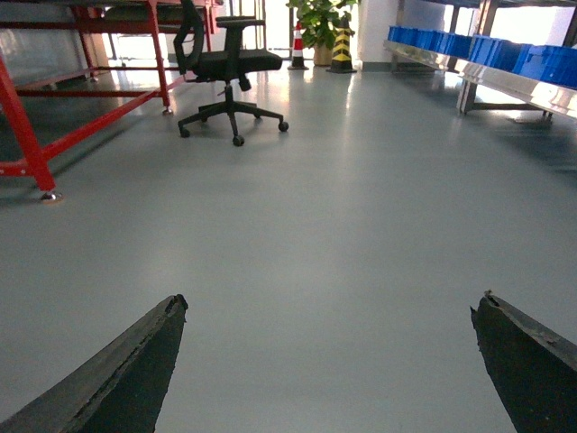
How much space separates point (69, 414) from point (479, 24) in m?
2.921

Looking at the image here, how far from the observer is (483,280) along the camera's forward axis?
1011 mm

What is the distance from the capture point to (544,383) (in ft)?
0.242

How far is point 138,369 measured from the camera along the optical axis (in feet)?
0.257

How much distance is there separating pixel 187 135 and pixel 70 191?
78.7 centimetres

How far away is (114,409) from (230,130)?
7.480 ft

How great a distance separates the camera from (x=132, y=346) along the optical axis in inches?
3.06

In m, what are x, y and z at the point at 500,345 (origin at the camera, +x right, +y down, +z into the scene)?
(0.050, 0.030, 0.087)

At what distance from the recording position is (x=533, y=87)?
163.7 centimetres

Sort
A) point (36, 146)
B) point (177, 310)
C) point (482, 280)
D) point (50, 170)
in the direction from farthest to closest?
point (50, 170), point (36, 146), point (482, 280), point (177, 310)

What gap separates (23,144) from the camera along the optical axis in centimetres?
129.9

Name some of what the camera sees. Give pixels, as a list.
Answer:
- striped bollard [340,41]
- potted plant [317,23]

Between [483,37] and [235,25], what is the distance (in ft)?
4.788

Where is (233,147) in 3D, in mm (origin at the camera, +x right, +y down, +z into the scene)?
(-324, -416, 1968)

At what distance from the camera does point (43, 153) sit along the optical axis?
4.845ft

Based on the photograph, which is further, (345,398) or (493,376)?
(345,398)

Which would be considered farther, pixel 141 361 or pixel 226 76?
pixel 226 76

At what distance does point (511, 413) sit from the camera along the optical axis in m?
0.086
